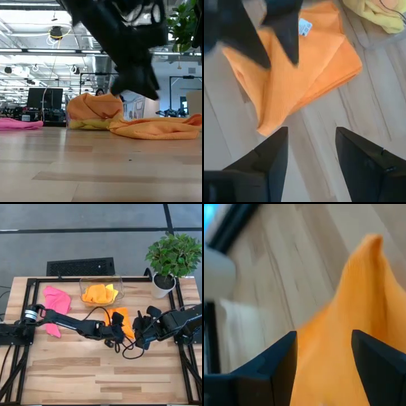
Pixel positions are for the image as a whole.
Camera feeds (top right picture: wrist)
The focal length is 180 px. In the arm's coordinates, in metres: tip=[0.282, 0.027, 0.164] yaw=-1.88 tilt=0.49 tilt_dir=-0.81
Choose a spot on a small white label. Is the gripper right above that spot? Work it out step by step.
Small white label: pixel (304, 26)
Where the gripper would land: (274, 121)
Error right in the picture: about 0.041 m
Error up in the picture: about 0.143 m
Picture right, in the arm's axes = (cos(yaw), sin(yaw)) = (cos(-1.88), sin(-1.88)) = (-0.304, -0.953)
Picture up, in the arm's axes = (-sin(yaw), cos(yaw)) = (0.953, -0.304)
Move = error right * picture right + error up * picture up = 0.041 * (-0.304, -0.953) + 0.143 * (0.953, -0.304) = (0.124, -0.083) m
Target = tip + move = (0.282, 0.027) + (0.124, -0.083) = (0.406, -0.056) m
Length of the move = sqrt(0.124^2 + (-0.083)^2) = 0.149 m
Lined up (within 0.02 m)? 0.149 >= 0.02, so no
